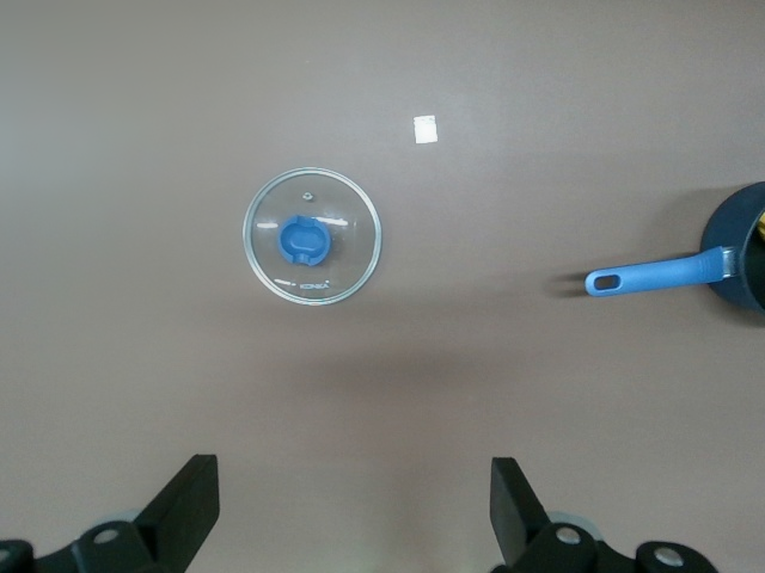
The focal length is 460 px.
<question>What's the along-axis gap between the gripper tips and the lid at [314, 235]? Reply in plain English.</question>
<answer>That'd be 391 mm.</answer>
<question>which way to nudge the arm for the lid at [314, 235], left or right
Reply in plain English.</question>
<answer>Easy: left.</answer>
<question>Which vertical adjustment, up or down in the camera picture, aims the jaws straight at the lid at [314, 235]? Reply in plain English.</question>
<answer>Should be up.</answer>
